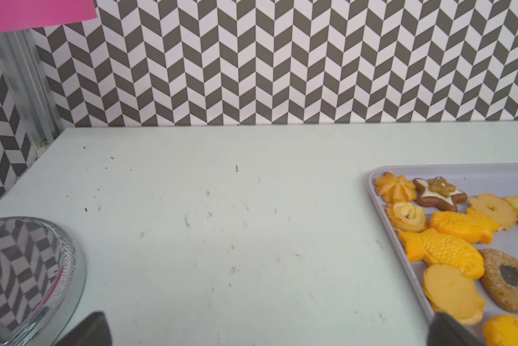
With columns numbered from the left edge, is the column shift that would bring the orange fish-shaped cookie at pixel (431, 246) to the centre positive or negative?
Negative
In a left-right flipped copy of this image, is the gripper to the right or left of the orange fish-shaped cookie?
Right
